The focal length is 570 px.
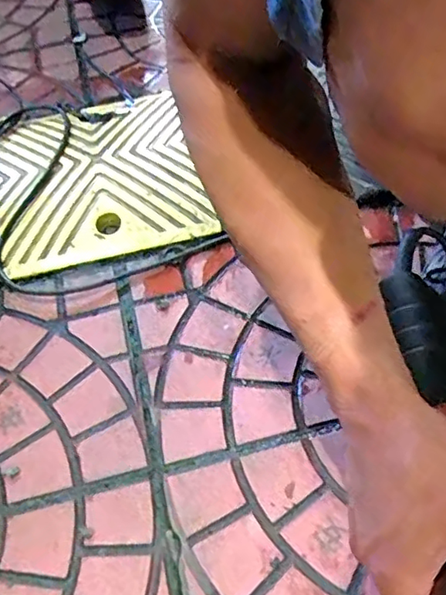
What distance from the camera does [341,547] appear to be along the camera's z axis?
0.434 metres

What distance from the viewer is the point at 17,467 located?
49.7 cm

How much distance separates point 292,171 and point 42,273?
1.285ft

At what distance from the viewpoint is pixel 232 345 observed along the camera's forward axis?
564 mm

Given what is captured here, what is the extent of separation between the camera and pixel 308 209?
1.058ft

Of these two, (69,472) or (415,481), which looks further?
(69,472)

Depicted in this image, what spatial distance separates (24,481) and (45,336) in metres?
0.152

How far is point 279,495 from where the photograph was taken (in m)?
0.463

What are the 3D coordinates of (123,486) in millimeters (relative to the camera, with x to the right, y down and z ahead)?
(-83, 158, 478)

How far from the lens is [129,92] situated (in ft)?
2.732

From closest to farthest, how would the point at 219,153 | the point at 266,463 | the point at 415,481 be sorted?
the point at 415,481
the point at 219,153
the point at 266,463

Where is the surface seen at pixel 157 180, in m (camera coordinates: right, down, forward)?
(-0.078, -0.139, 0.688)

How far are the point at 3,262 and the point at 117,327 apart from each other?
0.528 feet

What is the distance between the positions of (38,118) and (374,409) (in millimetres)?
676

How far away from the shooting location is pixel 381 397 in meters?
0.298

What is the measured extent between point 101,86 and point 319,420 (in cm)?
61.8

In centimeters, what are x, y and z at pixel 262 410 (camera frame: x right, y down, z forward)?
(3.6, 10.1, 51.0)

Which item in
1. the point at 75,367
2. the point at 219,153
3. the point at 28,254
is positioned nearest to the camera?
the point at 219,153

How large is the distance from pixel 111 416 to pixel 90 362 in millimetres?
64

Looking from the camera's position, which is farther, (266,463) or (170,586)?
(266,463)

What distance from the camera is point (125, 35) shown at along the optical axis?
3.182ft

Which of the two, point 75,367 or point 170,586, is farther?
point 75,367

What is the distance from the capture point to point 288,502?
46.0 cm
